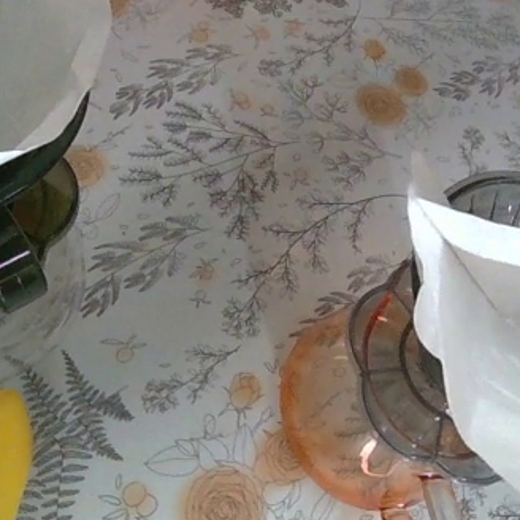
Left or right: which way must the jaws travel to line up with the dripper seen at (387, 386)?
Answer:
right
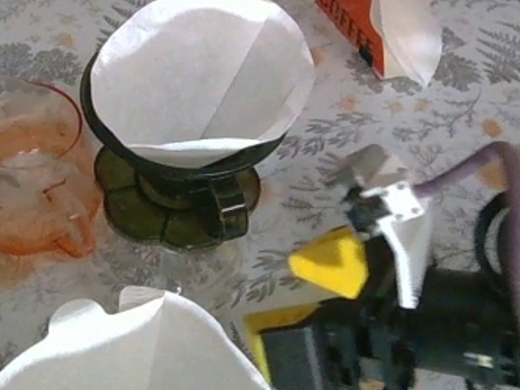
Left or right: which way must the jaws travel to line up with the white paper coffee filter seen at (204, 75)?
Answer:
left
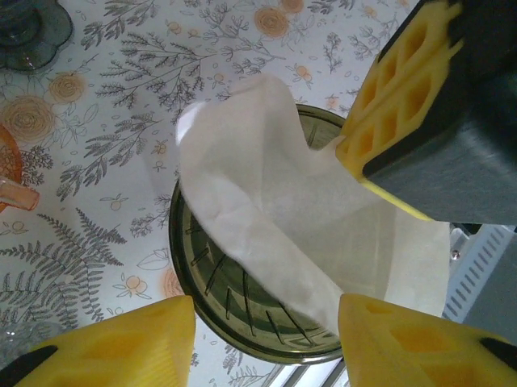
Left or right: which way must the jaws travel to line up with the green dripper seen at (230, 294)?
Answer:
left
